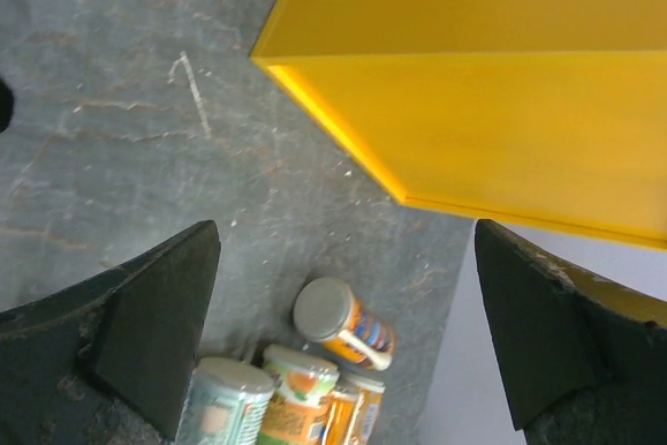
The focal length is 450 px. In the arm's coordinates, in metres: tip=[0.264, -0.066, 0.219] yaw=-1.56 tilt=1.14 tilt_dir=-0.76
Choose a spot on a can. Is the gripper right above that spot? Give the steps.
Can: pixel (330, 317)
Going straight down, the gripper lands at: (49, 169)
Gap right in the picture ≈ 0.215 m
Gap up in the picture ≈ -0.178 m
Picture right, in the arm's axes = (cos(yaw), sin(yaw)) = (cos(-1.56), sin(-1.56)) = (0.011, -1.000)
Picture up, in the arm's axes = (-sin(yaw), cos(yaw)) = (1.000, 0.011)
Move = gap right × picture right + gap up × picture up = 0.215 × (0.011, -1.000) + (-0.178) × (1.000, 0.011) = (-0.176, -0.217) m
Goal = tip + move = (0.264, -0.066) + (-0.176, -0.217) = (0.088, -0.283) m
Length of the move = √((-0.176)² + (-0.217)²) = 0.279 m
Lined up (within 0.02 m)? 0.279 ≥ 0.02, so no
